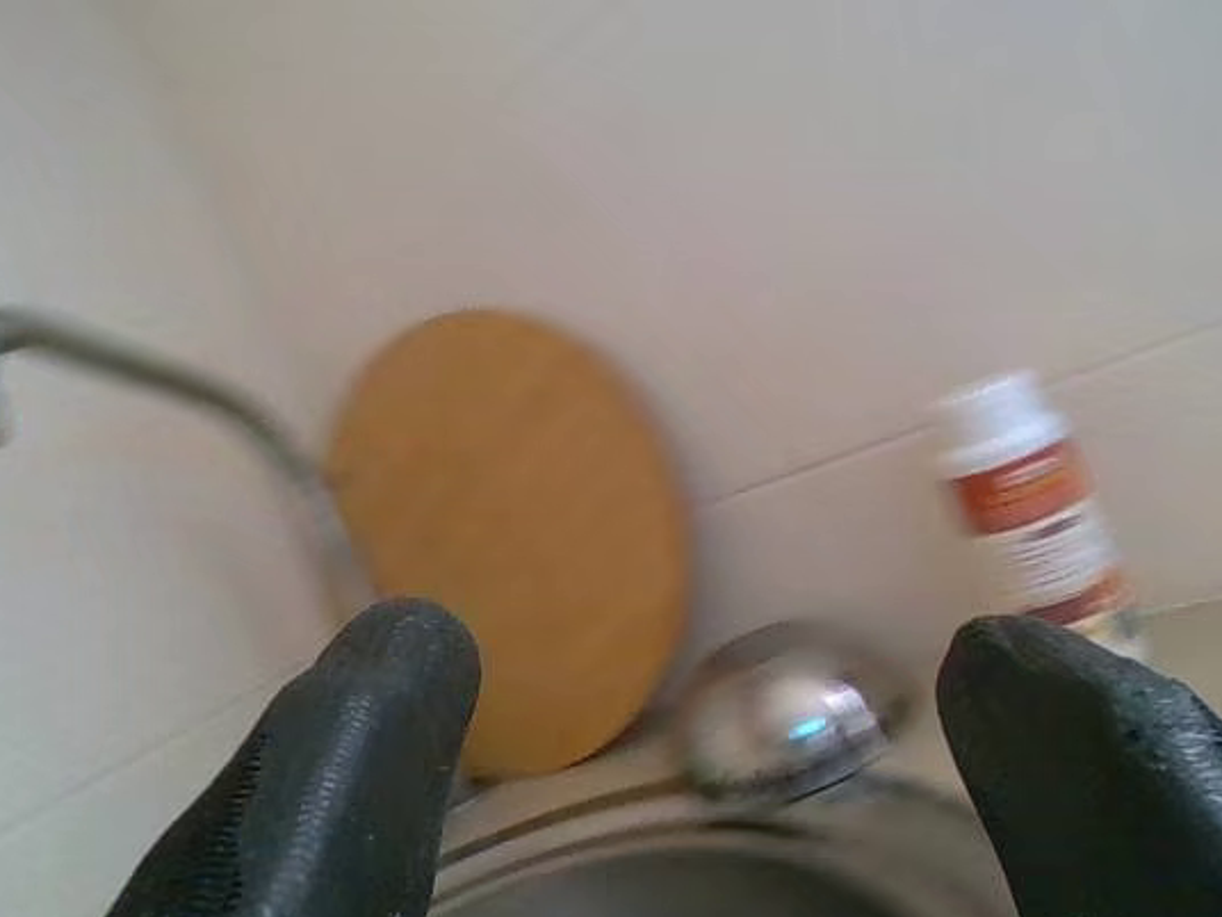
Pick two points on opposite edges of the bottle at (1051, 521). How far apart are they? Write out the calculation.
Physical size ~ 5.5 cm
Opposite edges: (973, 551), (1097, 505)
Size in pixels = sqrt((1097 - 973)**2 + (551 - 505)**2) = 132 px
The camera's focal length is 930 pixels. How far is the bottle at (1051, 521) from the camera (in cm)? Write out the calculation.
Distance from the camera = focal length * physical size / size in pixels = 930 * 5.5 / 132 = 38.8 cm
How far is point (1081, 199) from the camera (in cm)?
40.5
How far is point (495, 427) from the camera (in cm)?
56.5
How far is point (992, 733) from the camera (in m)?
0.092
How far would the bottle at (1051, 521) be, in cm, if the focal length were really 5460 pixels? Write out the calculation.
Distance from the camera = focal length * physical size / size in pixels = 5460 * 5.5 / 132 = 227.5 cm
